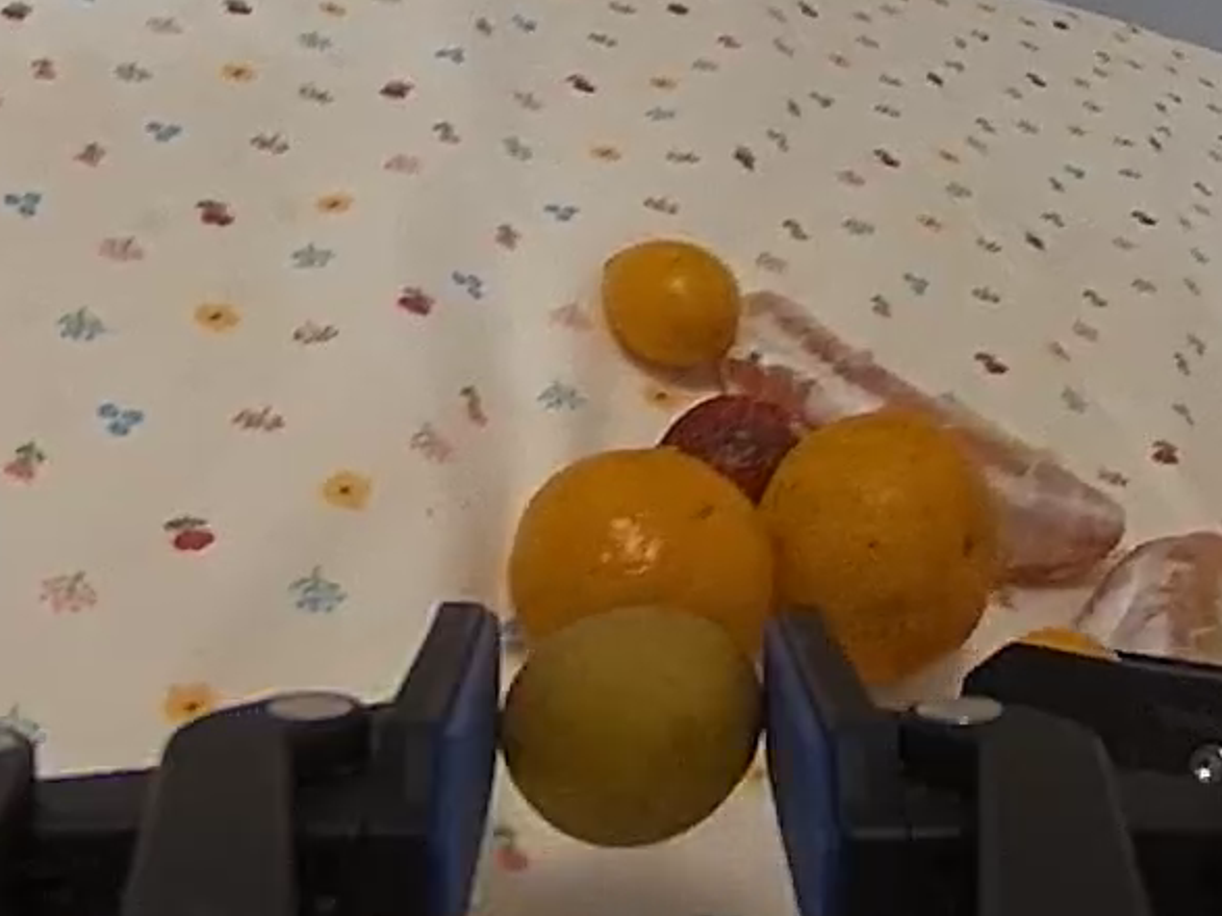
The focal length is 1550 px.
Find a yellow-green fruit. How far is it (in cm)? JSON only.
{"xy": [631, 710], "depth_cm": 13.5}
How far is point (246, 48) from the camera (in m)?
0.343
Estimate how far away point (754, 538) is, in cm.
22.5
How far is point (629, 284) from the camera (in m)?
0.296
